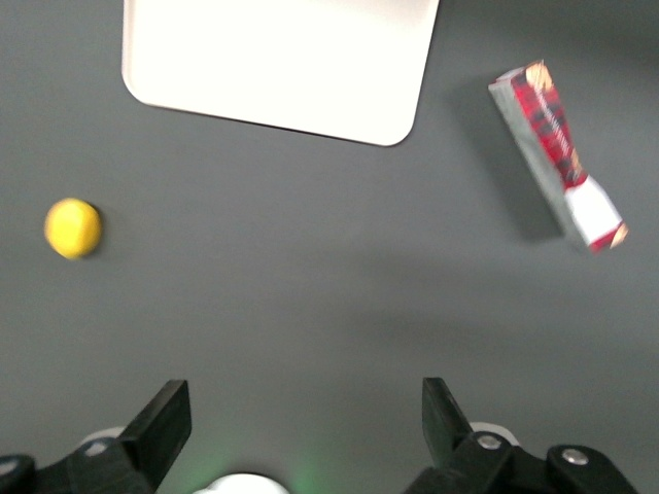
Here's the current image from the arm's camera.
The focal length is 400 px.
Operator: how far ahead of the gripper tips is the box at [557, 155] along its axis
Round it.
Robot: 13in
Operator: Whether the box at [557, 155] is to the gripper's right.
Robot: yes
